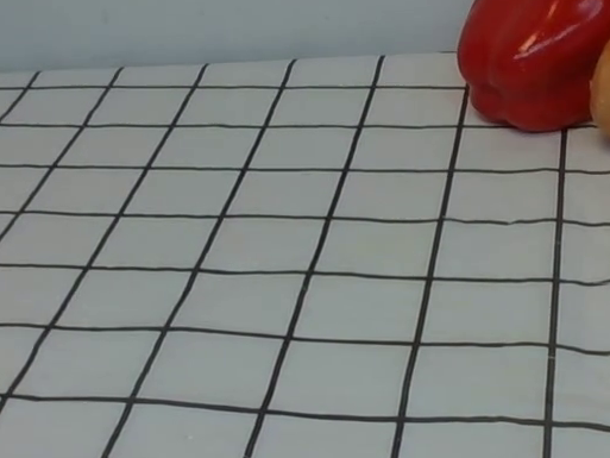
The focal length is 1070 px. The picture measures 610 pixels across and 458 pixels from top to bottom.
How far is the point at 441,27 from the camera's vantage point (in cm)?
53.3

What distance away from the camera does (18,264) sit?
428 mm

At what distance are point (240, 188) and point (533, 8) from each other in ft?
0.459

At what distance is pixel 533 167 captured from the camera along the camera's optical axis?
1.452 feet

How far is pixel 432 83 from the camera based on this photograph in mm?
510

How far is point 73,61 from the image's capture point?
570 millimetres

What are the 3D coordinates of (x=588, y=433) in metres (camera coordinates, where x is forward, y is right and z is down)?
(0.318, 0.085, 0.062)

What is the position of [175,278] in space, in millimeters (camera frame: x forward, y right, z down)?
(409, -49, 19)

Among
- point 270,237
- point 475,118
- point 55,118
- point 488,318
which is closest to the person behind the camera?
point 488,318

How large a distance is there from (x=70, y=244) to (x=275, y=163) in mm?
95

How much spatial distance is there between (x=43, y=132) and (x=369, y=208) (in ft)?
0.576

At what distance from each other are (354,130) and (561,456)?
21.1cm

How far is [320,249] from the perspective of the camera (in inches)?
16.22

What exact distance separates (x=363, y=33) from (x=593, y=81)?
0.144 m

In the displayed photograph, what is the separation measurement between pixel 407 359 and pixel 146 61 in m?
0.272

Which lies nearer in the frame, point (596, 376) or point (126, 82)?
point (596, 376)

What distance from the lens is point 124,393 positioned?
35.9cm

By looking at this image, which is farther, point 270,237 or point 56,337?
point 270,237

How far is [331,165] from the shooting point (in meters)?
0.461

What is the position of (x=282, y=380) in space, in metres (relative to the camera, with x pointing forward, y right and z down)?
(0.354, -0.008, 0.050)

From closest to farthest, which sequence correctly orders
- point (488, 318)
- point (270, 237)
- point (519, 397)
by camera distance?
point (519, 397) < point (488, 318) < point (270, 237)

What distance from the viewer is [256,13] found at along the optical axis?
54.1 cm

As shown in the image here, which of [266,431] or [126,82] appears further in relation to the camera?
[126,82]
